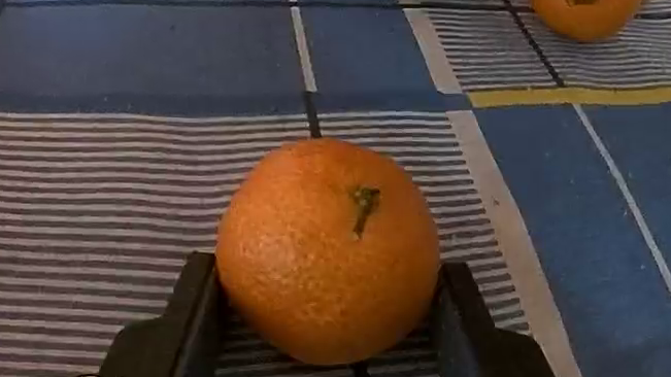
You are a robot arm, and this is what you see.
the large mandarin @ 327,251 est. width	0.040 metres
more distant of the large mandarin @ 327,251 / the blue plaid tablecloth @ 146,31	The blue plaid tablecloth
